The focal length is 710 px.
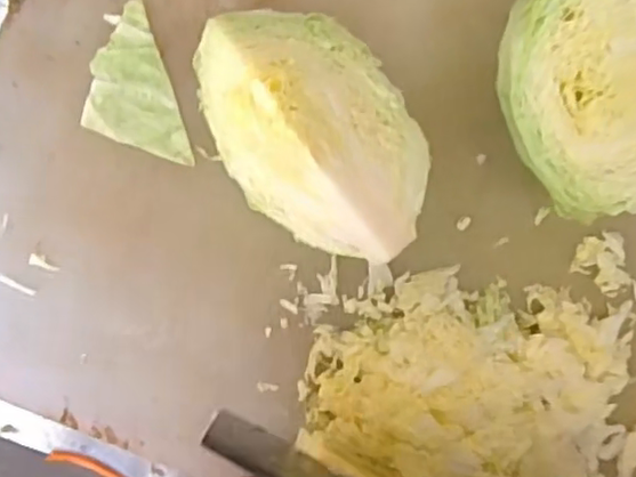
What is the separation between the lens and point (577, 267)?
369 mm

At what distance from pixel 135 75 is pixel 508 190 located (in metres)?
0.190

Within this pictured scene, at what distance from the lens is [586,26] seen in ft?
0.927

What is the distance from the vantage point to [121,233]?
0.335m

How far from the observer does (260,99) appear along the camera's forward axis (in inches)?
10.66

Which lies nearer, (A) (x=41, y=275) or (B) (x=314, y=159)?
(B) (x=314, y=159)

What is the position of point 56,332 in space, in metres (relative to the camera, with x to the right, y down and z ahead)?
(-0.124, 0.044, 0.342)

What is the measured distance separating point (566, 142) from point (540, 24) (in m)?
0.051

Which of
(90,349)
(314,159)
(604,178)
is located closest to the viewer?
(314,159)

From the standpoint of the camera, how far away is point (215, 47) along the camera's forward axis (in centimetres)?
27.3

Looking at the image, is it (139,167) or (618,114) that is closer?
(618,114)

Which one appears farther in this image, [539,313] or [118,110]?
[539,313]

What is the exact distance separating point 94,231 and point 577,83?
0.224m

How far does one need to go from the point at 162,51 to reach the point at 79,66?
0.038 m

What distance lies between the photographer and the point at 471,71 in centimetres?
34.3

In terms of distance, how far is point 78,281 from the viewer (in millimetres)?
339

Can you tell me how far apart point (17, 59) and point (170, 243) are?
10.7cm

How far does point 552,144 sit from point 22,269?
0.798 ft

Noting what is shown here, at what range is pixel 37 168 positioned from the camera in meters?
0.324

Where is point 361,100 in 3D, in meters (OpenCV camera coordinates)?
(0.018, -0.058, 0.294)

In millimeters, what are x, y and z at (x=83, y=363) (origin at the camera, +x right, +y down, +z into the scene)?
(-113, 59, 348)

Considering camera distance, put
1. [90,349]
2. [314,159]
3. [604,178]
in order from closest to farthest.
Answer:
[314,159] < [604,178] < [90,349]

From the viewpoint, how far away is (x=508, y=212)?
361mm
